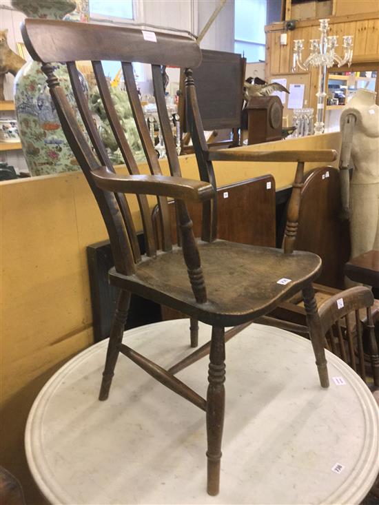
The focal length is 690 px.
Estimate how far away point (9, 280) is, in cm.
182.0
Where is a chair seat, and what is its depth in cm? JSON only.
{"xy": [223, 280], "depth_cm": 171.9}
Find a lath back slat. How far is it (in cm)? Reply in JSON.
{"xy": [89, 167], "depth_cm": 163.1}
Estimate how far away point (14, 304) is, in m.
1.845
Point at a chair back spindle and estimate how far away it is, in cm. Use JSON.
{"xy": [101, 153], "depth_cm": 171.3}
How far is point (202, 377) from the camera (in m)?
1.898
